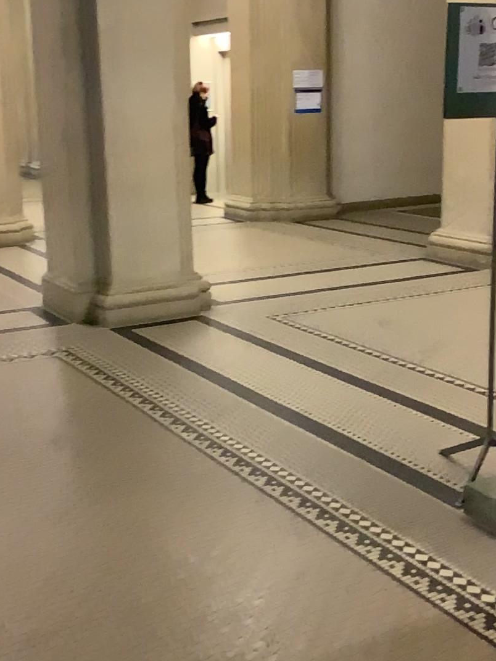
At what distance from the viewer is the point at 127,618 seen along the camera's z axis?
9.63ft

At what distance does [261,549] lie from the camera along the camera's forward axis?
11.0ft

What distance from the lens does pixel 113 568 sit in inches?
128

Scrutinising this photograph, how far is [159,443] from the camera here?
14.4 ft

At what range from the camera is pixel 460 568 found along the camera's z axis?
318cm

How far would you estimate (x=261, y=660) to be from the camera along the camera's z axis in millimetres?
2716

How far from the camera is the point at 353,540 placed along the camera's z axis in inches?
134
